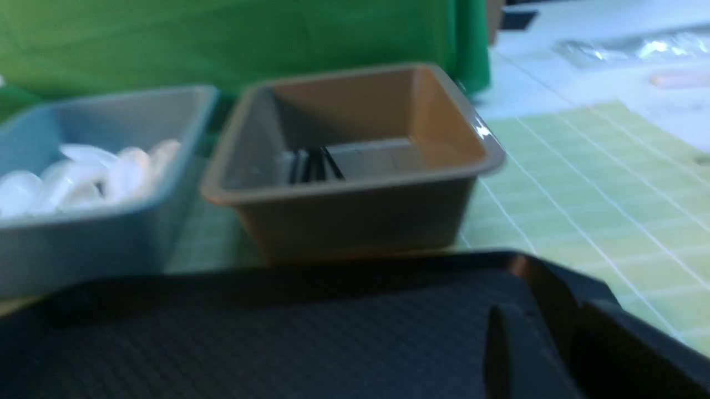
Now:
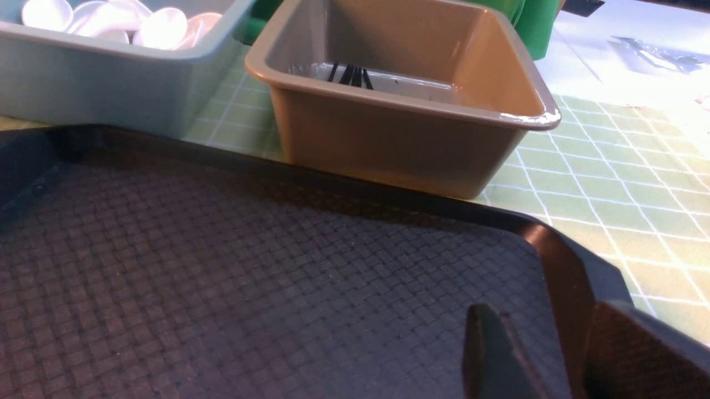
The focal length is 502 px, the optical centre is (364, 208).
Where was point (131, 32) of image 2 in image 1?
[99, 183]
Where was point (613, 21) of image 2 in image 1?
[552, 28]
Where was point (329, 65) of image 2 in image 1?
[290, 154]
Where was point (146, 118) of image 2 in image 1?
[125, 264]
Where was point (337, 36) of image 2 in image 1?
[291, 127]
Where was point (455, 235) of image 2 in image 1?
[442, 289]
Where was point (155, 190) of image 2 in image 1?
[146, 332]
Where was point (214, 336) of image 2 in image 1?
out of view
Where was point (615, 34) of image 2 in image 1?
[557, 39]
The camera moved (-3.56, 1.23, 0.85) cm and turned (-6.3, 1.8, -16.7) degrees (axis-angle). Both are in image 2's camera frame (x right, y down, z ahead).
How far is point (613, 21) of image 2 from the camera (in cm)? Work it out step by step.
Same point in image 1: (552, 28)
Lens distortion: small
With the camera's turn undone = (552, 28) rotated by (6.3, -1.8, 16.7) degrees = (594, 29)
Shift in x = 594 − 613 = -19 px
Pixels from centre = 594 − 364 = 230 px
Depth = (focal length × move right − pixels from centre × move ahead) ÷ shift = (502 × (-3.56) − 230 × 0.85) ÷ (-19) = (-1787.12 − 195.5) ÷ (-19) = -1982.62 ÷ (-19) = 104.3 cm
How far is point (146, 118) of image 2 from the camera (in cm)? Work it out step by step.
Same point in image 1: (125, 264)
Lens distortion: small
With the camera's turn undone = (125, 264) rotated by (6.3, -1.8, 16.7) degrees = (107, 135)
Shift in x = 107 − 146 = -39 px
Pixels from centre = 107 − 364 = -257 px
Depth = (focal length × move right − pixels from centre × move ahead) ÷ shift = (502 × (-3.56) − (-257) × 0.85) ÷ (-39) = (-1787.12 − (-218.45)) ÷ (-39) = -1568.67 ÷ (-39) = 40.2 cm
